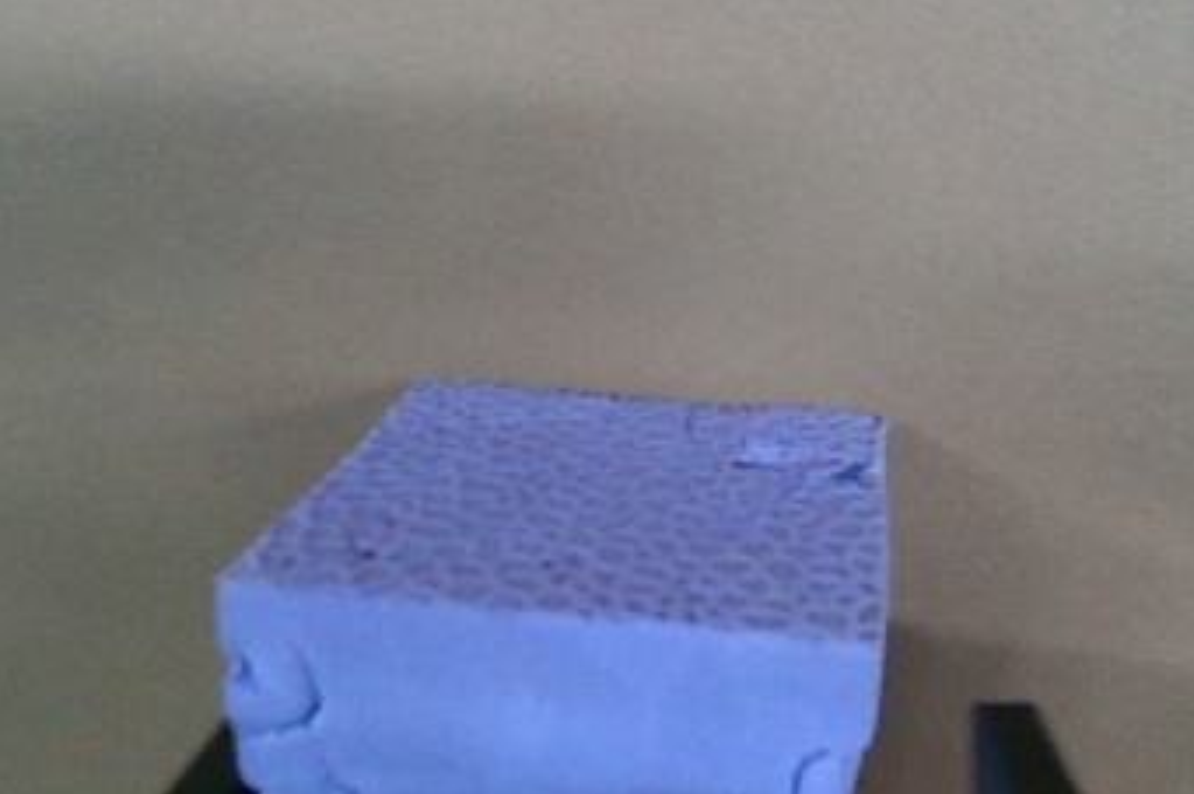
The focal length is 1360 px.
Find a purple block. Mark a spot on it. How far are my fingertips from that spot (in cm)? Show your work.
Where the fingertips would meet: pixel (636, 746), depth ≈ 16.4 cm
Purple block: pixel (558, 648), depth ≈ 11.9 cm
Forward = object depth − fingertip depth = 11.9 − 16.4 = -4.5 cm
Right of the fingertips ≈ -0.4 cm
Down from the fingertips ≈ -2.5 cm
Total distance = √(forward² + right² + down²) = √((-4.5)² + (-0.4)² + (-2.5)²) = 5.2 cm
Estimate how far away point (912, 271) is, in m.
0.169
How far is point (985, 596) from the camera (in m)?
0.176
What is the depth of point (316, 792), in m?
0.125
